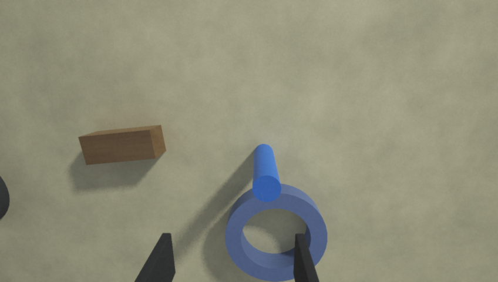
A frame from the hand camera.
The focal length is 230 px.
Distance between end-effector fingertips and the block? Give it in inches. 6.8 inches
Is the cylinder positioned to the left or right of the gripper in this frame? Right
Measure how far the roll of tape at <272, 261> sits above or below the gripper's centerline in the wrist view. Give it in inches. Down: 5.0 inches
Does the end effector need a leftward or rightward shift to align with the point at <266, 84>? Right
Compute the displacement from the fingertips to the point at <80, 104> in the end-effector frame. Give it in inches. Left: 6.9 inches; up: 2.0 inches; forward: 6.0 inches
